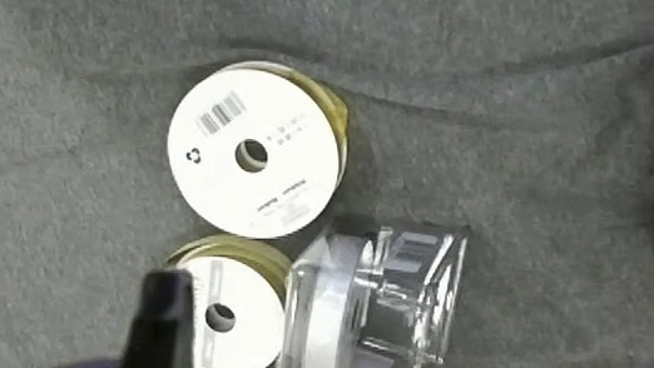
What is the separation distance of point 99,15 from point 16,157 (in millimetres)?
112

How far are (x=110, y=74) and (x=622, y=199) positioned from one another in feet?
0.974

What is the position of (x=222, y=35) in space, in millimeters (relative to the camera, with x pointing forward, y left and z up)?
(522, 60, 84)

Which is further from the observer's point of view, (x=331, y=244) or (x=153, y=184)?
(x=153, y=184)

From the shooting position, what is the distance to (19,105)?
56.7cm

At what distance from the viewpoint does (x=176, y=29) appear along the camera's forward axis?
528 millimetres

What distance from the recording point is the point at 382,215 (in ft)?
1.768

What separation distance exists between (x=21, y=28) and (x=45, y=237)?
0.453 ft

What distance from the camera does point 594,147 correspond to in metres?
0.499

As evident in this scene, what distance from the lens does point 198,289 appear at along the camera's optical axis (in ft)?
1.846

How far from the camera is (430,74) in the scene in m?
0.505

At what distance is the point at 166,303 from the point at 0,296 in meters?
0.521

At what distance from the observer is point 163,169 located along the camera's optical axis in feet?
1.838

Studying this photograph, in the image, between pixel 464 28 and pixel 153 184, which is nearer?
pixel 464 28

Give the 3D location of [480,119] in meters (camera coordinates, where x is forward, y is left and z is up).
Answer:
(0.506, -0.083, 0.035)

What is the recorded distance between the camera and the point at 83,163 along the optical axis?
570 mm

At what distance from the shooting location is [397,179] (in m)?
0.529

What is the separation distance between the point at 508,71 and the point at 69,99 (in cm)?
26.1

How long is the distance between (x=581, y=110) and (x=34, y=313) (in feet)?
1.245

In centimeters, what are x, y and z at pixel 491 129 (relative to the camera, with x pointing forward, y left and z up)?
(50.7, -8.9, 2.9)

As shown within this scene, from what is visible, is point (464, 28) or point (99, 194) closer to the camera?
point (464, 28)
